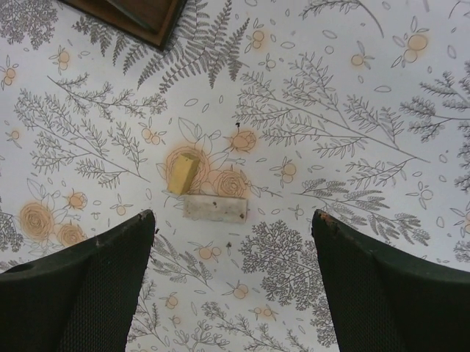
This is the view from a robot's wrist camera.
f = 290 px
[request] How far forward is the tiny tan block at pixel (185, 168), measured from the fingertips along where the gripper points in centimeters?
[reply] about 7.4 centimetres
[request] Tell me the sideways distance I'd have to cover to line up with the tiny tan block at pixel (185, 168). Measure in centimeters.
[reply] 3.9 centimetres left
